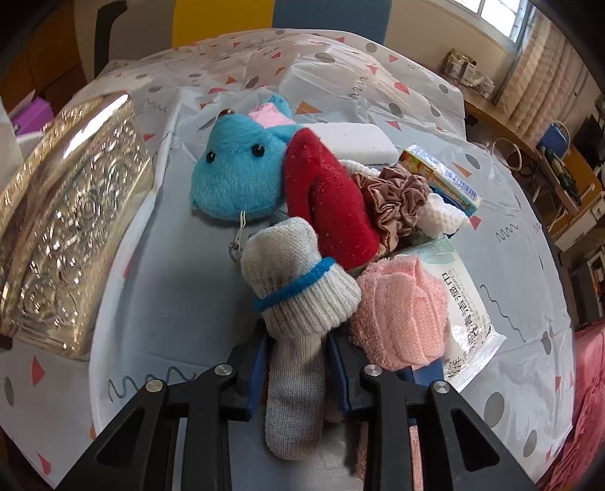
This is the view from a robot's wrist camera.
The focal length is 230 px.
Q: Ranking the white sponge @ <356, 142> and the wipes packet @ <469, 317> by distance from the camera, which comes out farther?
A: white sponge
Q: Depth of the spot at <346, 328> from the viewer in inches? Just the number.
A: 4.1
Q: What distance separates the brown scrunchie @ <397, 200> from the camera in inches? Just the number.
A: 5.2
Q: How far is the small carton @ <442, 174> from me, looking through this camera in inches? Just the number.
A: 5.6
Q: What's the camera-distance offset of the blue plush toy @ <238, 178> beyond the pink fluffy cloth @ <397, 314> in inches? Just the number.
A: 1.6
